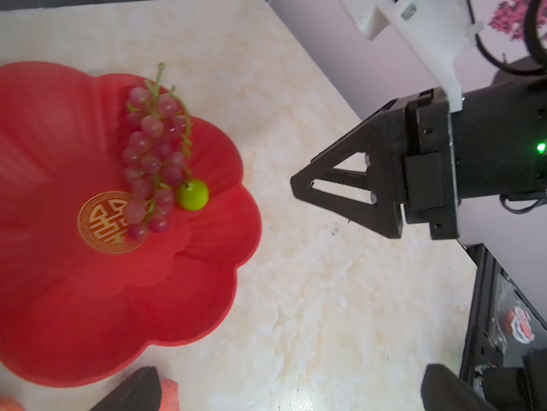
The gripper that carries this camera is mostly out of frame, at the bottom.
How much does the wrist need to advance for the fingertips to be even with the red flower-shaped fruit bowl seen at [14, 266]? 115 millimeters.
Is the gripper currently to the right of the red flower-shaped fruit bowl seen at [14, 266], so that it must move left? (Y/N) Y.
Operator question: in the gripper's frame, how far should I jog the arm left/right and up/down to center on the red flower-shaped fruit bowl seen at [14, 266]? Left 205 millimeters, down 34 millimeters.
